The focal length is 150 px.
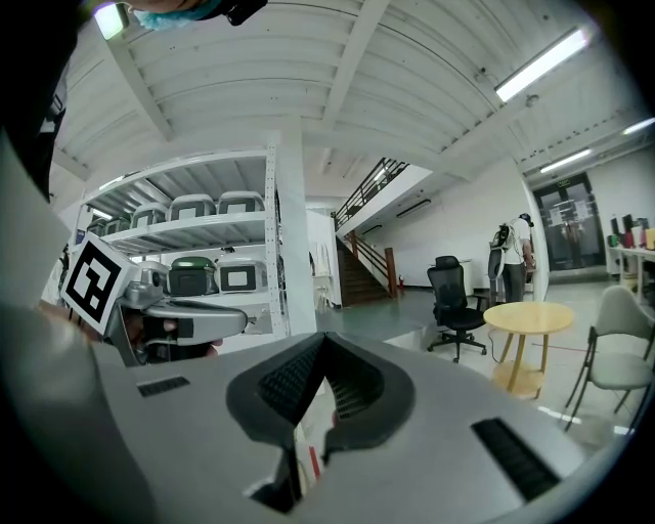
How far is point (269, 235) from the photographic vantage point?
75.8 centimetres

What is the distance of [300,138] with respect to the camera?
1.391m

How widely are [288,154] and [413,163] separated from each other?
198.3 cm

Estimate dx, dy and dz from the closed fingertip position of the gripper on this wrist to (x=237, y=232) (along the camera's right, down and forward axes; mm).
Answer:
(-588, -246, 851)

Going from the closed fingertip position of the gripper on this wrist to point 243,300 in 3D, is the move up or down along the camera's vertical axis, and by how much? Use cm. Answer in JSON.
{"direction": "down", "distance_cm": 13.6}

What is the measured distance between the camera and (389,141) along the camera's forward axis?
1.737 m

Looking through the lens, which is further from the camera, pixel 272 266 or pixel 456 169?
pixel 456 169

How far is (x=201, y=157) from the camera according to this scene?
27.36 inches

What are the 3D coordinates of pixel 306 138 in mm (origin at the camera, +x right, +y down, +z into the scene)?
(-227, -1423, 1519)

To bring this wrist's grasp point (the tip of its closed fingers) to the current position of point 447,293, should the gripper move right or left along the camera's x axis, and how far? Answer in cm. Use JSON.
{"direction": "right", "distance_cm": 151.3}

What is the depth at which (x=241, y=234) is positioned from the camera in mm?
1028

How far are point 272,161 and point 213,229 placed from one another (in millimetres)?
541

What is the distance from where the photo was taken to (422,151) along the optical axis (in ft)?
6.256

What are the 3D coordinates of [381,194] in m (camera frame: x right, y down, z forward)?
(1.500, -1.810, 3.912)

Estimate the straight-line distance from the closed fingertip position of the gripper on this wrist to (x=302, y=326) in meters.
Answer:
1.197

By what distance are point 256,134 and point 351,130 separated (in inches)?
44.70

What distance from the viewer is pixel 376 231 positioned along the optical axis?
647.2 cm

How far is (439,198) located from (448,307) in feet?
11.449

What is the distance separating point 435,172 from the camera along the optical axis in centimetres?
226.9

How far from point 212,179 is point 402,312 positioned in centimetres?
304.4

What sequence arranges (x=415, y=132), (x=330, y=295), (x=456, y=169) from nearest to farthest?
1. (x=415, y=132)
2. (x=456, y=169)
3. (x=330, y=295)

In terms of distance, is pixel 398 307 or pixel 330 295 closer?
pixel 398 307

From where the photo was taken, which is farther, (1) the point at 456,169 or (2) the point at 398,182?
(2) the point at 398,182

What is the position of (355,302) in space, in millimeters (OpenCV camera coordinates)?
(714, 997, 3656)

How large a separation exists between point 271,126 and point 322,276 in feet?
9.843

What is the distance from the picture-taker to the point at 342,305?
3447 mm

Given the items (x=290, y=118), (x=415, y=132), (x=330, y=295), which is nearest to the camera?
(x=290, y=118)
